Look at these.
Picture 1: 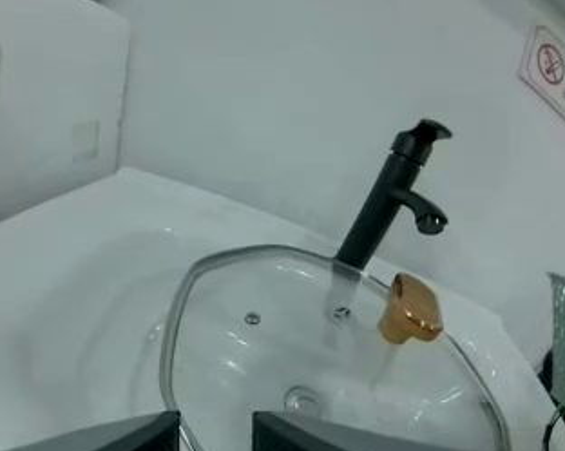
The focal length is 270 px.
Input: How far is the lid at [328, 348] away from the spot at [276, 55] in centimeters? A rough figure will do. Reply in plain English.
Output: I get 40cm.
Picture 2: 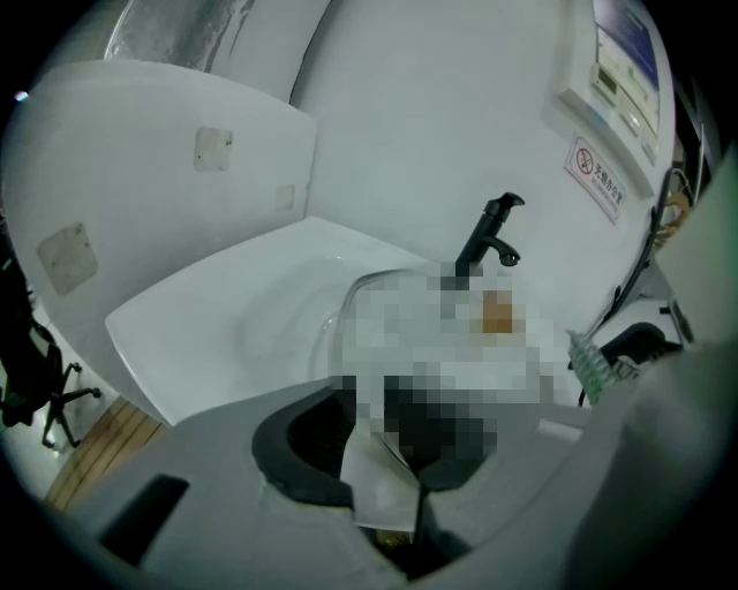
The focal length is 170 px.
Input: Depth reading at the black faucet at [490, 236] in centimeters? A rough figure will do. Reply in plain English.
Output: Approximately 25cm.
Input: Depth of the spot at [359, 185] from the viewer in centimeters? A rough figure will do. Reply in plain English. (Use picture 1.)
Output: About 42cm from the camera.
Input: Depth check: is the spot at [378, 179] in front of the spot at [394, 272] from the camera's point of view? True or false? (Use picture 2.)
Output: false
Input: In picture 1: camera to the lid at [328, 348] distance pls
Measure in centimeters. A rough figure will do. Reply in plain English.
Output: The lid at [328, 348] sits about 32cm away.
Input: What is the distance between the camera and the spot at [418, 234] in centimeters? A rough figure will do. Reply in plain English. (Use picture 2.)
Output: Depth: 39cm.
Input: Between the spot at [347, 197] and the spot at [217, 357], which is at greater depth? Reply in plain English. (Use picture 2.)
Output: The spot at [347, 197].
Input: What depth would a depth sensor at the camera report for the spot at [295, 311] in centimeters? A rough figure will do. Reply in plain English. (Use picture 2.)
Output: The depth is 18cm.
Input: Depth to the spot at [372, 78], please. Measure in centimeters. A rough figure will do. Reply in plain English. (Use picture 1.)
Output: It's 38cm away.
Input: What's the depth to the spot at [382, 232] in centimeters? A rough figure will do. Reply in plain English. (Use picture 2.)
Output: The spot at [382, 232] sits about 40cm away.
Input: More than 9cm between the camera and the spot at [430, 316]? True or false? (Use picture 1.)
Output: true
